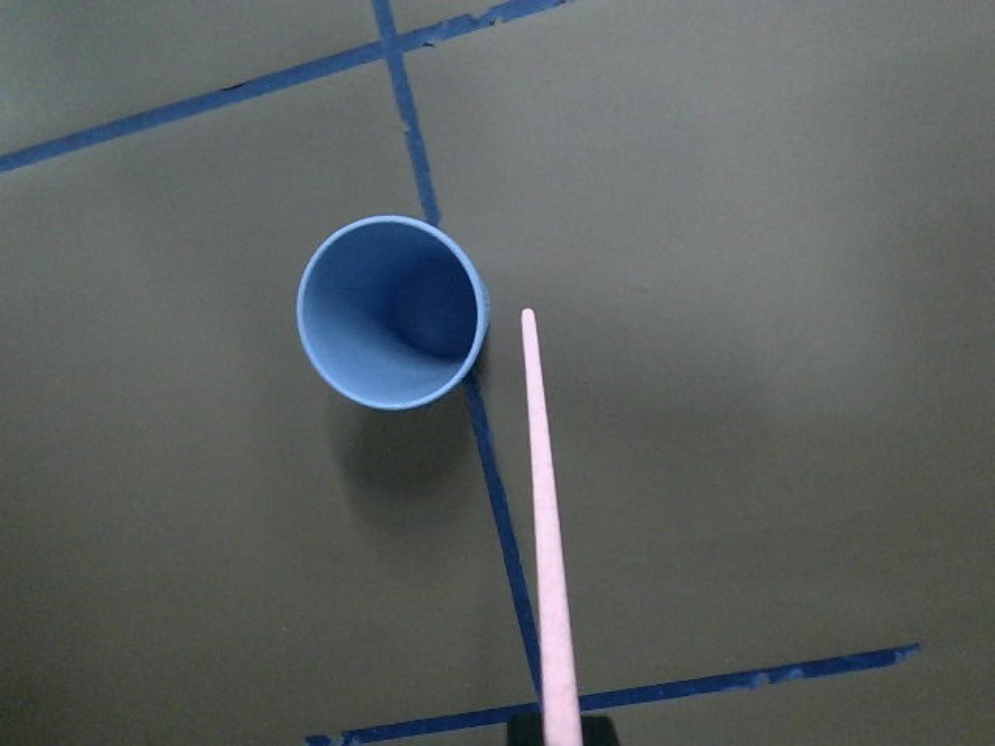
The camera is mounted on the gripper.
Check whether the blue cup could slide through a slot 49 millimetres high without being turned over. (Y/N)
N

